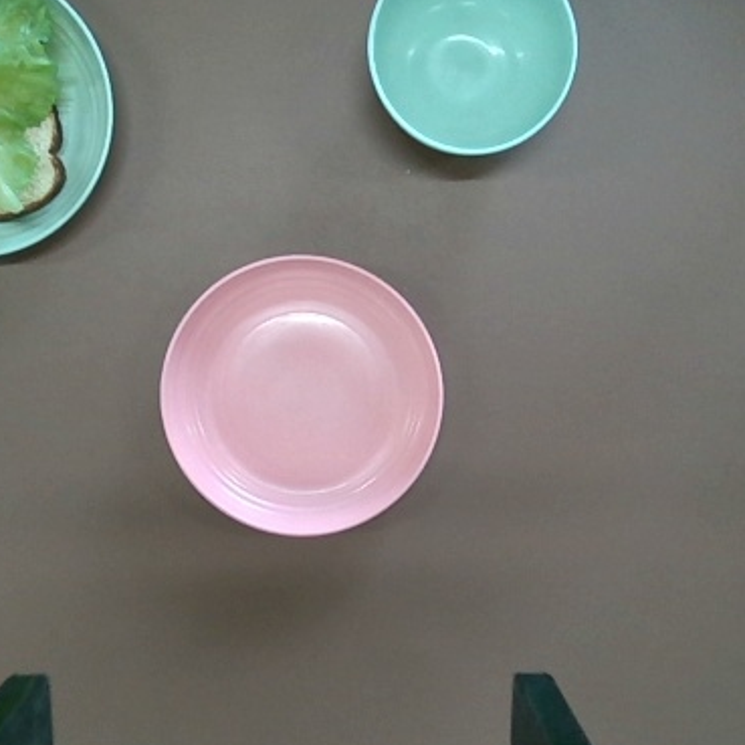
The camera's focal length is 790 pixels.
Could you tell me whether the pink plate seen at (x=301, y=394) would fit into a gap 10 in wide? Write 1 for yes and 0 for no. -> 1
